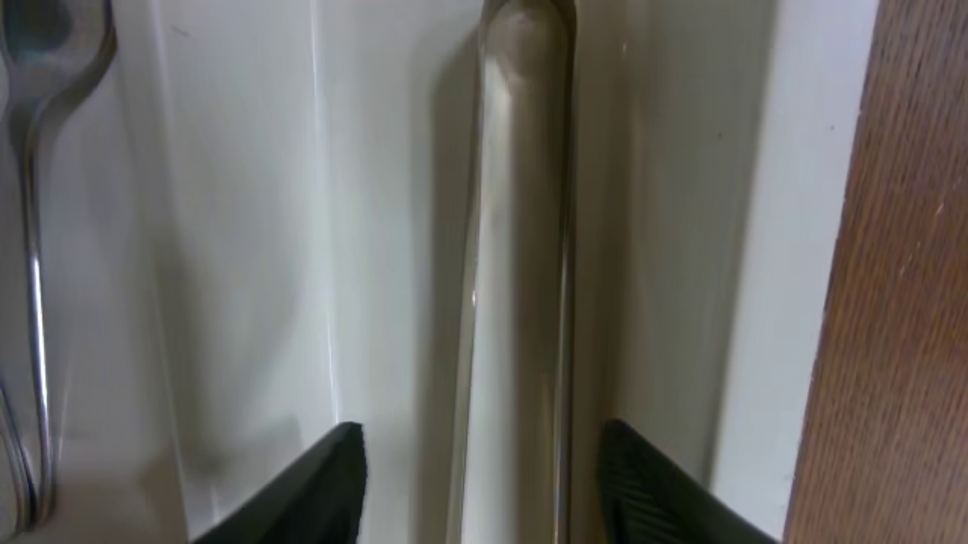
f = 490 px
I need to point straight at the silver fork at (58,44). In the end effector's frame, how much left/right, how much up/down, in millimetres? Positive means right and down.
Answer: (-99, -70)
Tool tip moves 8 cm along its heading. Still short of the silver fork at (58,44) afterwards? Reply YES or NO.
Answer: NO
